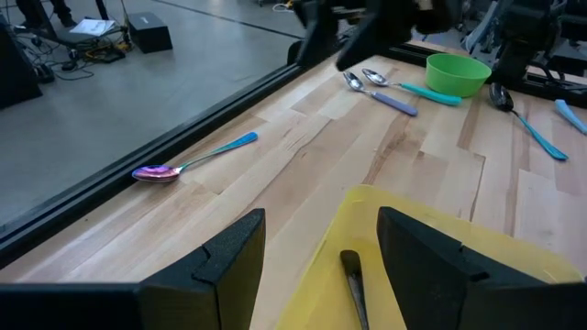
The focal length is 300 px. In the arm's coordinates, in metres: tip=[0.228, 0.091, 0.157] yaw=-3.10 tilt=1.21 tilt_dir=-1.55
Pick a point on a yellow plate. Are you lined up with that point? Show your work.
Yellow plate: at (321, 306)
Going straight down, the gripper lands: below the picture
Offset right in the picture ≈ 0.019 m
Offset up in the picture ≈ 0.047 m
Picture right, in the arm's axes = (cos(yaw), sin(yaw)) = (cos(-3.10), sin(-3.10)) = (-0.999, -0.042)
Picture up, in the arm's axes = (-sin(yaw), cos(yaw)) = (0.042, -0.999)
Move = offset right · picture right + offset up · picture up = 0.019 · (-0.999, -0.042) + 0.047 · (0.042, -0.999) = (-0.017, -0.048) m
Target = tip + move = (0.228, 0.091) + (-0.017, -0.048) = (0.211, 0.043) m
Distance to move = √((-0.017)² + (-0.048)²) = 0.051 m
Lined up (within 0.02 m)? 0.051 ≥ 0.02, so no
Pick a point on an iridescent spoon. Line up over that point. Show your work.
Iridescent spoon: at (153, 173)
Going straight down, the gripper lands: below the picture
Offset right in the picture ≈ -0.173 m
Offset up in the picture ≈ 0.191 m
Picture right, in the arm's axes = (cos(yaw), sin(yaw)) = (cos(-3.10), sin(-3.10)) = (-0.999, -0.042)
Picture up, in the arm's axes = (-sin(yaw), cos(yaw)) = (0.042, -0.999)
Move = offset right · picture right + offset up · picture up = -0.173 · (-0.999, -0.042) + 0.191 · (0.042, -0.999) = (0.181, -0.184) m
Target = tip + move = (0.228, 0.091) + (0.181, -0.184) = (0.409, -0.093) m
Distance to move = √(0.181² + (-0.184)²) = 0.258 m
Lined up to begin with (within 0.02 m)? 0.258 ≥ 0.02, so no
